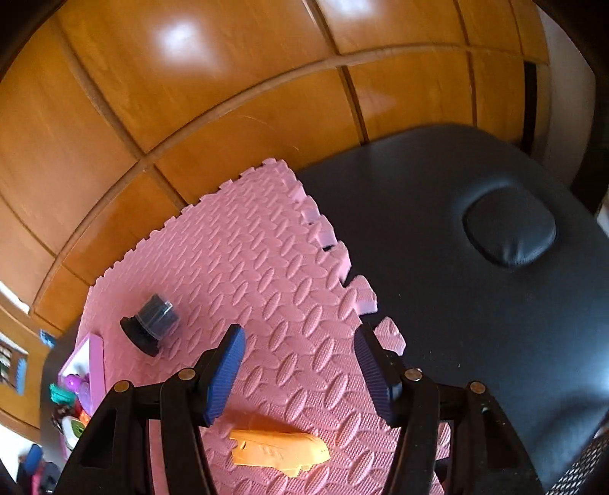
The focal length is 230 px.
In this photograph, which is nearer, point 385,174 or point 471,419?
point 471,419

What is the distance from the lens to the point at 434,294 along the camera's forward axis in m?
0.178

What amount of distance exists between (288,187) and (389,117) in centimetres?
28.5

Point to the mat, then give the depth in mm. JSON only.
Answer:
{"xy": [267, 267], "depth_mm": 243}

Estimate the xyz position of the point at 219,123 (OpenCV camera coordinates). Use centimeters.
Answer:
(-13.4, -23.9, 32.4)

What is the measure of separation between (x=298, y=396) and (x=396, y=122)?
1.657 feet

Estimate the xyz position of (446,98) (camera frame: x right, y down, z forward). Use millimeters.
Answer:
(344, -392, 360)

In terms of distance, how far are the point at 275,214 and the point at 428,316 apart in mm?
212

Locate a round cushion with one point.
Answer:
[510,229]

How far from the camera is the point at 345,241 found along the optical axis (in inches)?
9.14

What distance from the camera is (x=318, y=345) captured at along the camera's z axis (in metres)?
0.176

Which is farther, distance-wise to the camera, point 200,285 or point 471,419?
point 200,285

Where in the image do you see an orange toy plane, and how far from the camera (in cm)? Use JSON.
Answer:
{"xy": [280, 451], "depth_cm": 11.2}

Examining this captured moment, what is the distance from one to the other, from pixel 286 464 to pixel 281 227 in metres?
0.237

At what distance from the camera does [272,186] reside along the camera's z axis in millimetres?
333

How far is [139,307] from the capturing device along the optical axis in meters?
0.290

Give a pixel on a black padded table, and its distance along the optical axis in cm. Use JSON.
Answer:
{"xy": [476, 305], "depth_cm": 16.4}

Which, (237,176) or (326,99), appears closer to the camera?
(326,99)

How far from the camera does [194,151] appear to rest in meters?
0.345

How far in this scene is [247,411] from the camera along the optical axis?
0.525 ft

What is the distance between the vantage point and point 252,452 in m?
0.117
